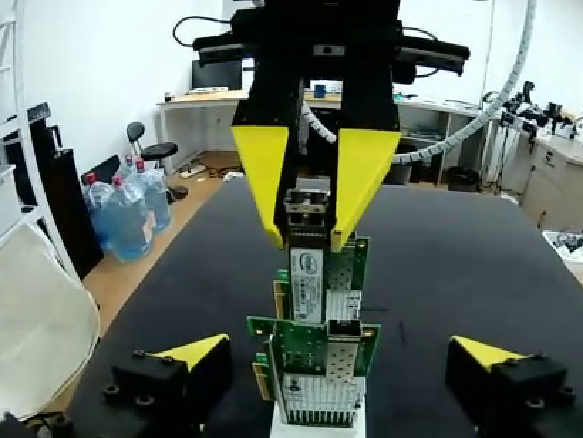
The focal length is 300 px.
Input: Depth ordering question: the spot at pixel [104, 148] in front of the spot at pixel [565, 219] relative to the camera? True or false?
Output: false
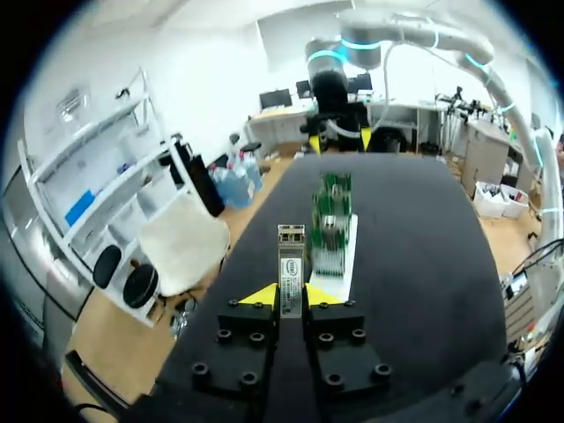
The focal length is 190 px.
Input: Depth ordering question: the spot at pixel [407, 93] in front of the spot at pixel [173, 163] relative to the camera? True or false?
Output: false
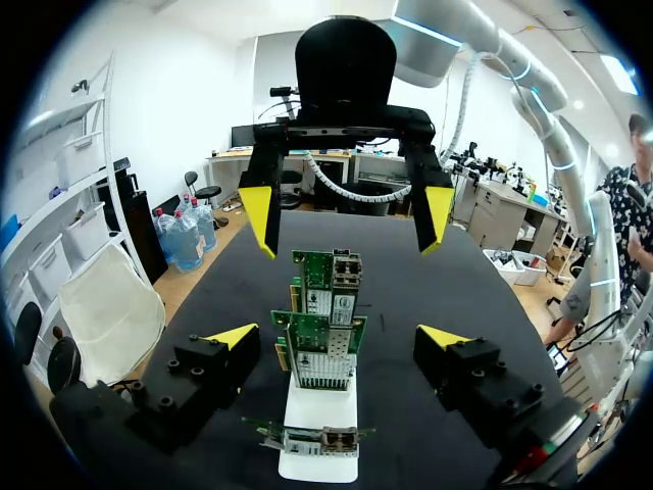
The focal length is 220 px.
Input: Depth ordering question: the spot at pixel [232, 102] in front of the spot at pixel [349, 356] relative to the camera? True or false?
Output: false
